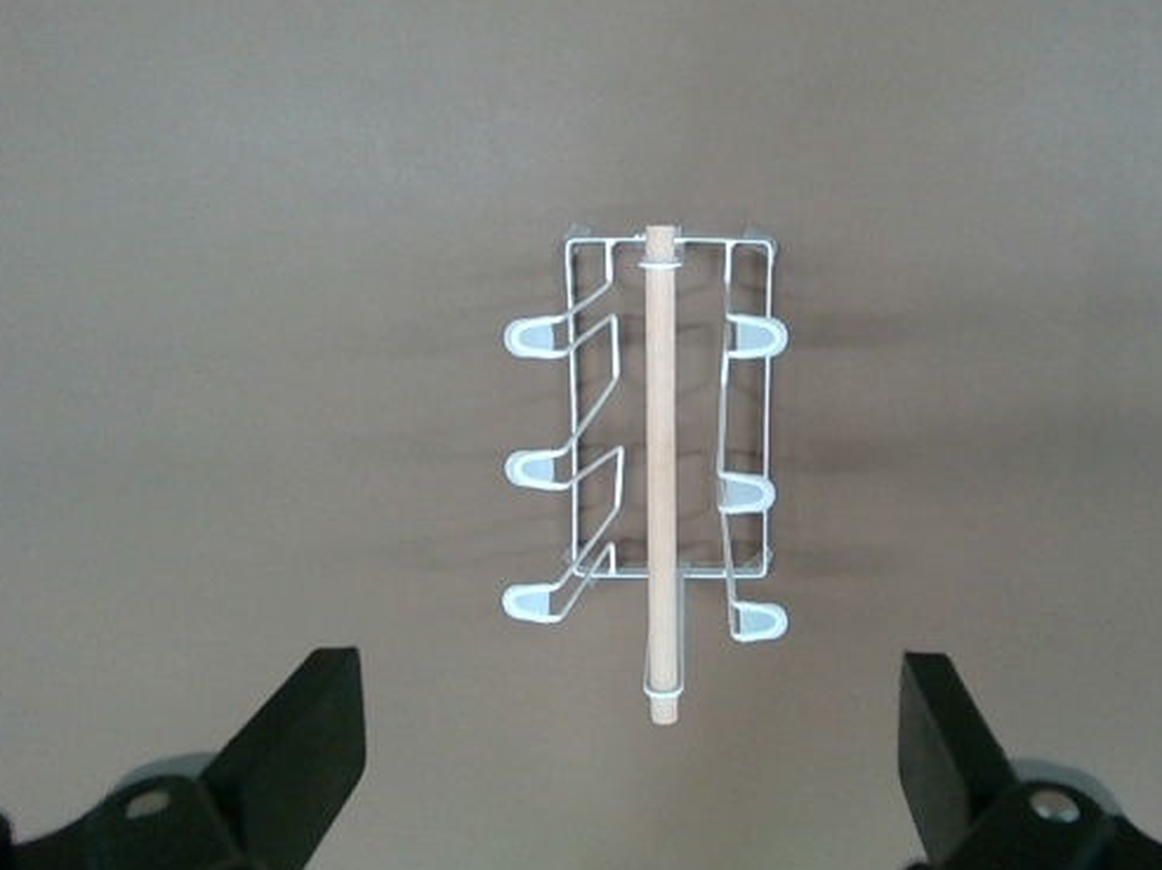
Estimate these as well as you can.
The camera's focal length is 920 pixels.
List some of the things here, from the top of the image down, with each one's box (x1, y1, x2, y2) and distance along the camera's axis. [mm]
white wire rack: [502, 226, 787, 724]; 492 mm
wooden dowel: [646, 226, 679, 724]; 416 mm

